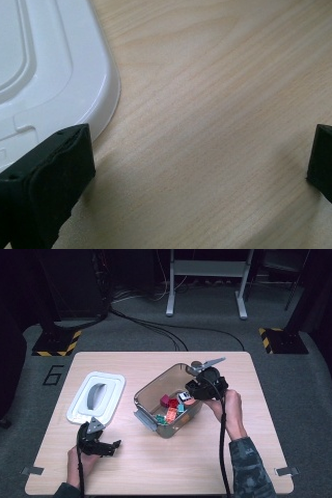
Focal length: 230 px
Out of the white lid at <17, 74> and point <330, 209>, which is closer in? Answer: Looks like point <330, 209>.
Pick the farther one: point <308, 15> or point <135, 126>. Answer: Point <308, 15> is further away.
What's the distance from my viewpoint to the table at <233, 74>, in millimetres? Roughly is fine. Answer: It's roughly 120 millimeters from the lens.
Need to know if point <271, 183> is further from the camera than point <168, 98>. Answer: No.
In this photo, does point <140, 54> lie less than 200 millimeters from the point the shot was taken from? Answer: Yes.
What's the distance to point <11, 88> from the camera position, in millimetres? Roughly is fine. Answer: It's about 112 millimeters away.
